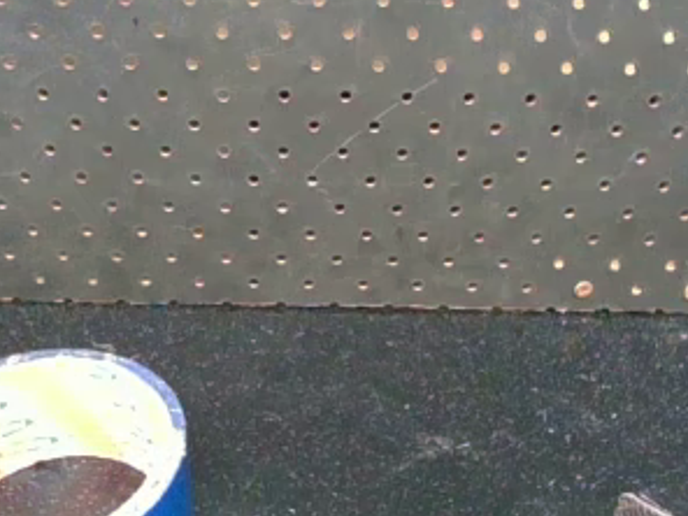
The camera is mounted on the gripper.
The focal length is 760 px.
Tell me how far into the scene the surface at (433, 373) sits, measured from the camera. Answer in centimeters. Digits only. 34
Please report the distance between the lens and the surface at (475, 435). Answer in centimeters. Digits only. 30
In this picture, how far from the camera is the surface at (605, 424) in centimeters? Digits only. 31
Could you work out the distance between the surface at (433, 373) and the surface at (475, 435) in centimeters? Digits only. 4
Now find how far the surface at (138, 87) is from the surface at (612, 414). Answer in centimeters. Digits only. 24
Are the camera and the surface at (138, 87) less than 51 centimetres apart? Return a boolean. True
how far away is the surface at (612, 414) from the camera in this shot
Answer in centimeters. Digits only. 32
